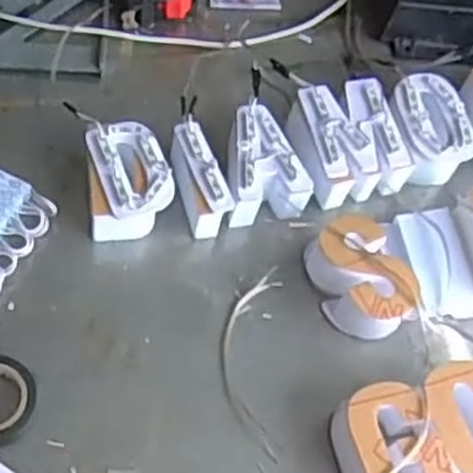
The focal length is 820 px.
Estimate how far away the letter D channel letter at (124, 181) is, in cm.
64.6
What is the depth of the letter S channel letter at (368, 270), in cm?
61.7
